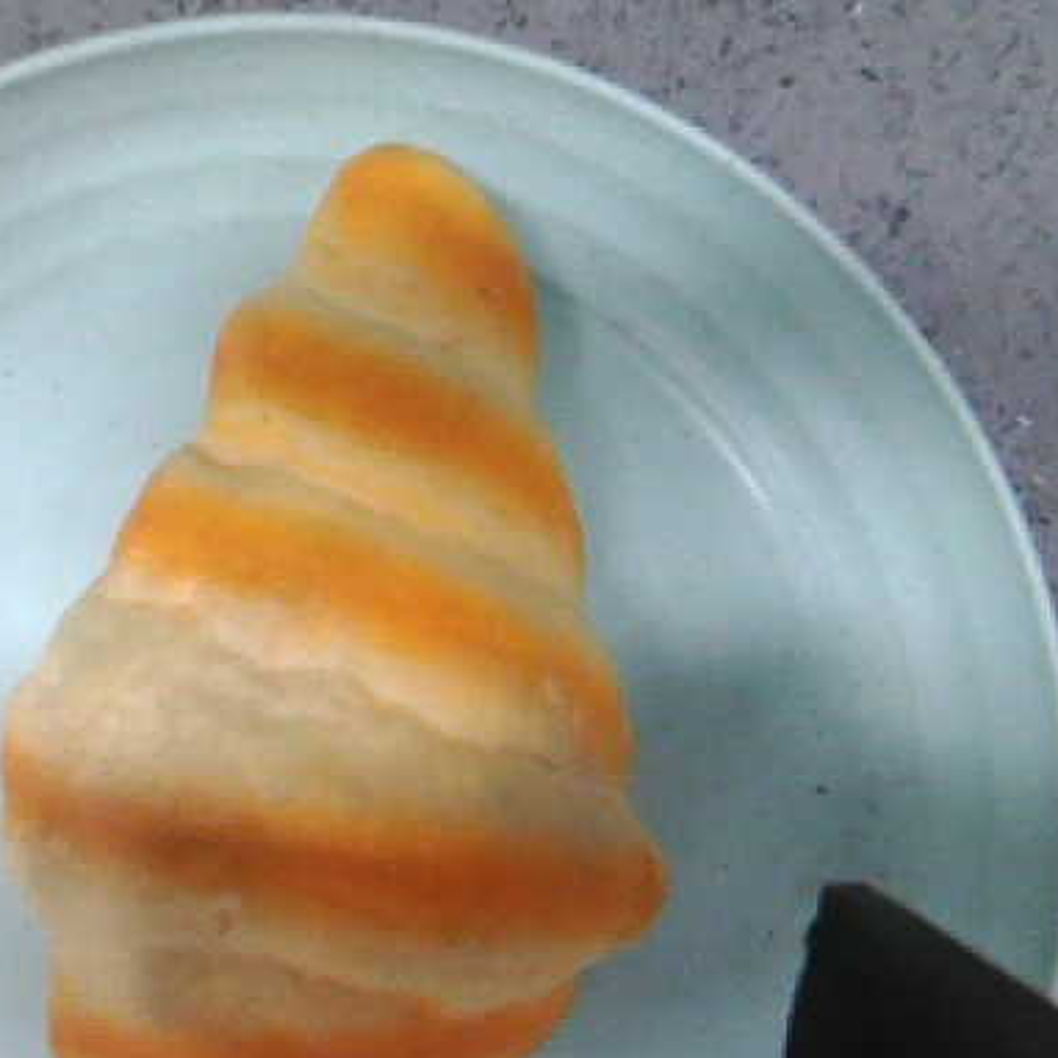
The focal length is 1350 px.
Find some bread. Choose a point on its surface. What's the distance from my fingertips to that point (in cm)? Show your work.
Where the fingertips would meet: pixel (348, 1004), depth ~ 11.7 cm
Bread: pixel (325, 843), depth ~ 14.8 cm
Forward = object depth - fingertip depth = 14.8 - 11.7 = 3.1 cm
Right of the fingertips ~ -0.2 cm
Down from the fingertips ~ -0.9 cm
Total distance = sqrt(forward**2 + right**2 + down**2) = sqrt(3.1**2 + (-0.2)**2 + (-0.9)**2) = 3.2 cm
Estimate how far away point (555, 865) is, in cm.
15.4
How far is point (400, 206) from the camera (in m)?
0.183
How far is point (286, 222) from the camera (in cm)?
19.9
